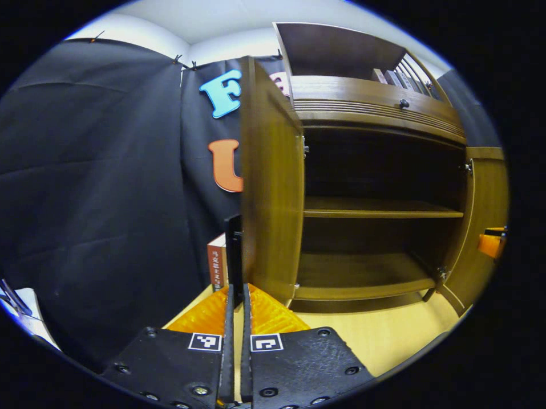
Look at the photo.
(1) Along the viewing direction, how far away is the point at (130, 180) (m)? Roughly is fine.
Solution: 0.52 m.
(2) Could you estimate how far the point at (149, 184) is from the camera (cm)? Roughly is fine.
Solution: 59 cm.
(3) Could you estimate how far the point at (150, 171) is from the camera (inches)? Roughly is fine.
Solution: 23 in.
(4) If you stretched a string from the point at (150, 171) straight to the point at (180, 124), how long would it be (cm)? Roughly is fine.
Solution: 30 cm.
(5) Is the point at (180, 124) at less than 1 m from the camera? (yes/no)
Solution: Yes.
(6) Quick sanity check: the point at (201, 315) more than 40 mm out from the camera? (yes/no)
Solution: Yes.
